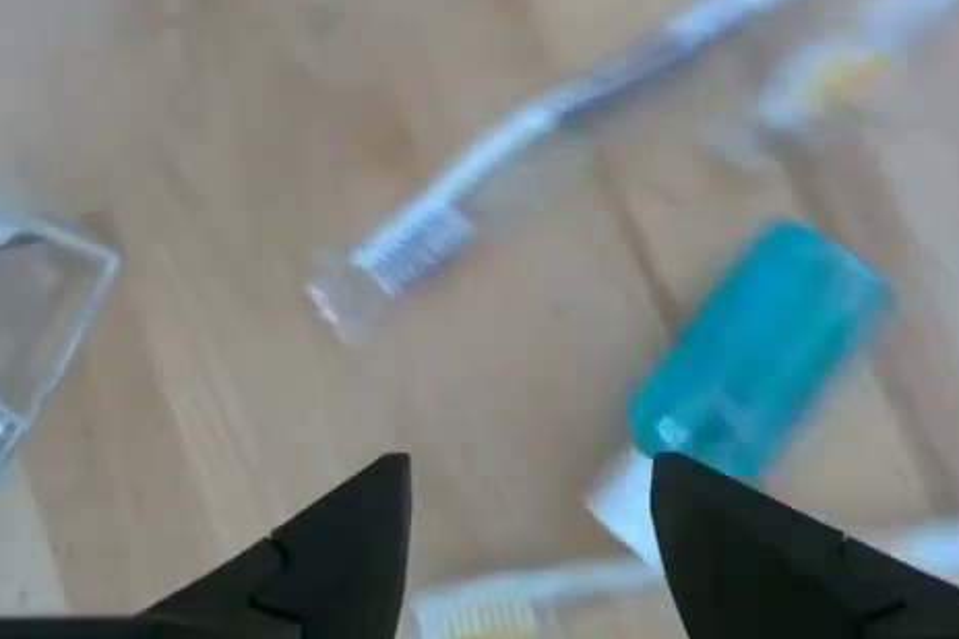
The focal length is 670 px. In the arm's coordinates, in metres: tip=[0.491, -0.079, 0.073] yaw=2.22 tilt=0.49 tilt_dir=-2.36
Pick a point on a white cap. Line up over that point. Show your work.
White cap: pixel (619, 499)
Spot straight below the gripper: (524, 466)
Offset right in the picture ≈ 0.025 m
Offset up in the picture ≈ -0.009 m
Picture right, in the arm's axes = (cos(yaw), sin(yaw)) = (cos(2.22), sin(2.22)) = (-0.605, 0.797)
Picture up, in the arm's axes = (-sin(yaw), cos(yaw)) = (-0.797, -0.605)
Move = offset right × picture right + offset up × picture up = 0.025 × (-0.605, 0.797) + (-0.009) × (-0.797, -0.605) = (-0.008, 0.025) m
Target = tip + move = (0.491, -0.079) + (-0.008, 0.025) = (0.483, -0.054) m
Length of the move = √((-0.008)² + 0.025²) = 0.026 m
Lined up already (within 0.02 m)? 0.026 ≥ 0.02, so no
